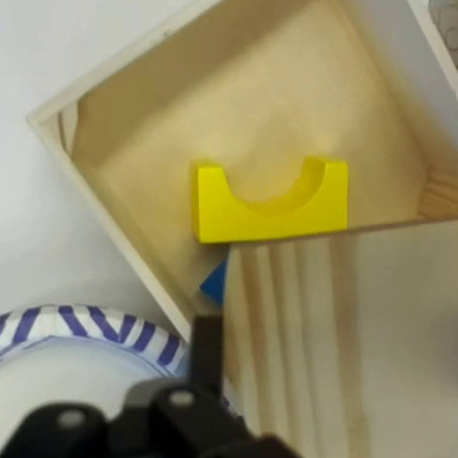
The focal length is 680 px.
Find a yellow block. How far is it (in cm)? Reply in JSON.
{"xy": [304, 212], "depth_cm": 27.2}
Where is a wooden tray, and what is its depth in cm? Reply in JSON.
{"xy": [296, 68], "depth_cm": 28.0}
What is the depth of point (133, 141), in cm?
27.6
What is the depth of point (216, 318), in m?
0.156
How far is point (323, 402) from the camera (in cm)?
15.8
